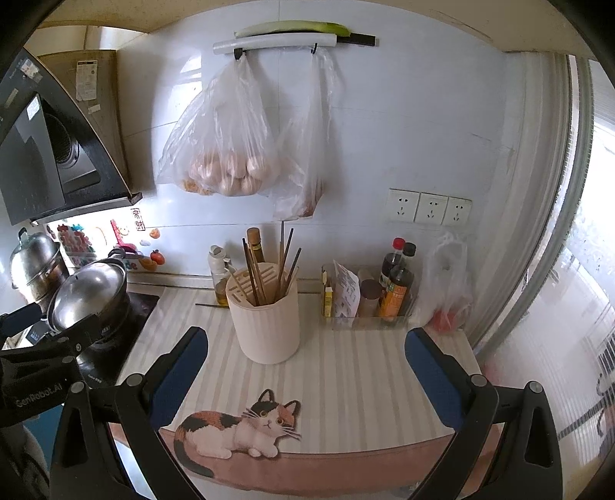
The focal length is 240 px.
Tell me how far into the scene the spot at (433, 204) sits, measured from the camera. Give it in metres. 0.565m
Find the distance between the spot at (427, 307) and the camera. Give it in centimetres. 56.3cm
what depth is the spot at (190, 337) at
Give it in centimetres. 9.7cm
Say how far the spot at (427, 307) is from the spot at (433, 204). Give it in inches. 10.9in
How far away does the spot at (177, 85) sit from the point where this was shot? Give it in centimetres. 38.9cm
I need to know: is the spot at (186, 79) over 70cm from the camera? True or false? false
